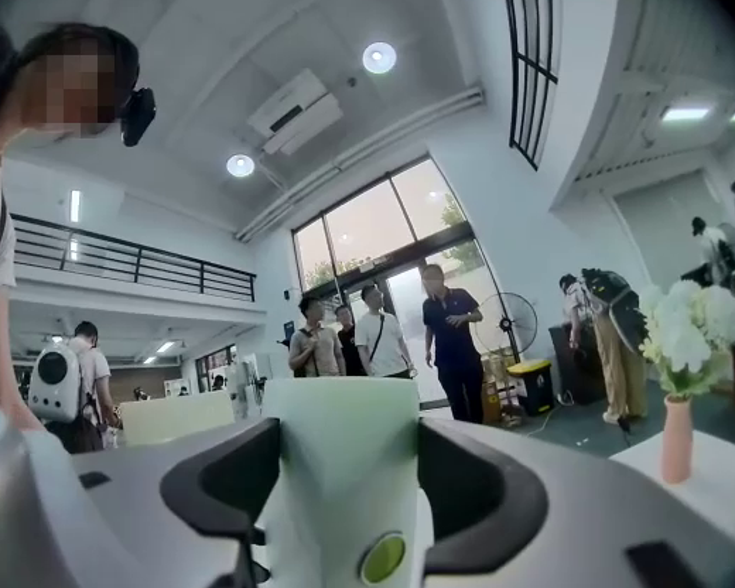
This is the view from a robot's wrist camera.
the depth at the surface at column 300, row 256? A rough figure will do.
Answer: 4.6 metres.
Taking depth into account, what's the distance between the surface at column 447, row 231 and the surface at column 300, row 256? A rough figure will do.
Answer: 3.1 metres.
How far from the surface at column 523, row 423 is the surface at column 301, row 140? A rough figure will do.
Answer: 5.2 metres.
